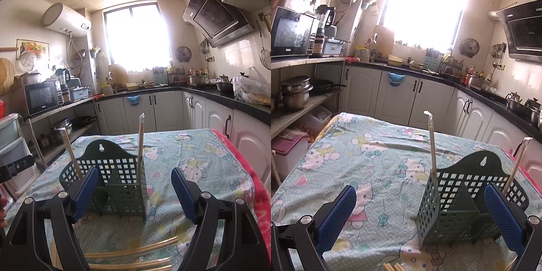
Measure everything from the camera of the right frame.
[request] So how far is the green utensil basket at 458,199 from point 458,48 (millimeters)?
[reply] Around 2286 millimeters.
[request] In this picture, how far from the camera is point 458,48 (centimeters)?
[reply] Around 194.5 centimeters.
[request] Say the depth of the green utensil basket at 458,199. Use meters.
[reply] Around 0.239 meters.
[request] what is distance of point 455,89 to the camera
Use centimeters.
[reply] Around 166.3 centimeters.
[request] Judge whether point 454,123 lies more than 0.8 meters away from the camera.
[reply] Yes.
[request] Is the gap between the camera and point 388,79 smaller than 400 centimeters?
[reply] Yes.
